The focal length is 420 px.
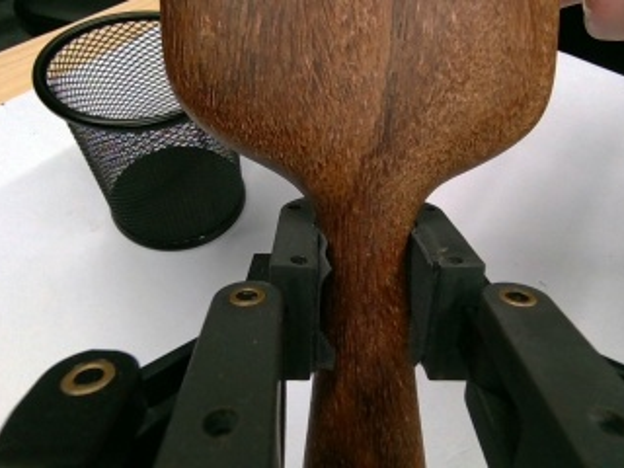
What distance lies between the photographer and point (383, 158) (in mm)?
94

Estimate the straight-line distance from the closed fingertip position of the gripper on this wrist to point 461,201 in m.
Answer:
0.200

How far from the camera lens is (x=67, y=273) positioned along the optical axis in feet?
0.790

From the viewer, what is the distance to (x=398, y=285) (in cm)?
9.2

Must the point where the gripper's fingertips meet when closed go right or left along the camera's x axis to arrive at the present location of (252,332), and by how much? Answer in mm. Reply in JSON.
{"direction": "left", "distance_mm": 24}

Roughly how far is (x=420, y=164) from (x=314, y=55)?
0.033m

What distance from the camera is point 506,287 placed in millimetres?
75

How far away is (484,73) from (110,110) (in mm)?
200

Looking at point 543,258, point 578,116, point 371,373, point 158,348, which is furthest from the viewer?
point 578,116

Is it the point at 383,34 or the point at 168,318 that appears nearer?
the point at 383,34

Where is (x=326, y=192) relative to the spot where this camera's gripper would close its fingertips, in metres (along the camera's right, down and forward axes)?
(-0.011, -0.017, -0.016)

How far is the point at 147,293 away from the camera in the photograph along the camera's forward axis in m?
0.237

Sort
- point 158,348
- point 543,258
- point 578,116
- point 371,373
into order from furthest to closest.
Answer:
point 578,116, point 543,258, point 158,348, point 371,373

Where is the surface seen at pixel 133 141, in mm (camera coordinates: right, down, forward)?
(-76, -39, 183)

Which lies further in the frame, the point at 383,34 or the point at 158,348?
the point at 158,348

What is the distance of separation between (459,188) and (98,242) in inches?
9.35

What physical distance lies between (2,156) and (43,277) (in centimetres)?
10.9

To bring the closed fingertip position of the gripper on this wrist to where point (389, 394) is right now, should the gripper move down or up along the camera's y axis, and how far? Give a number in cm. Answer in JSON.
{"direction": "down", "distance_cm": 2.6}

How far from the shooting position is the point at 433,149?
9.4cm

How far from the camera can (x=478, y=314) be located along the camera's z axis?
2.91 inches

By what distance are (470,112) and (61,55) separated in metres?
0.197

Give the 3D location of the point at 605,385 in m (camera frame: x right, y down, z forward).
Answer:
(0.038, 0.020, 0.053)

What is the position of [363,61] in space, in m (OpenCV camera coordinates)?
(0.011, -0.037, 0.091)

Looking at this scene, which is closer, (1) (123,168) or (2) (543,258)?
(1) (123,168)

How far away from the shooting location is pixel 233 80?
93mm

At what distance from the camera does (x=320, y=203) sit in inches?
3.83

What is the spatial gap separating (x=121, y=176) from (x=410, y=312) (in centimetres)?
16.4
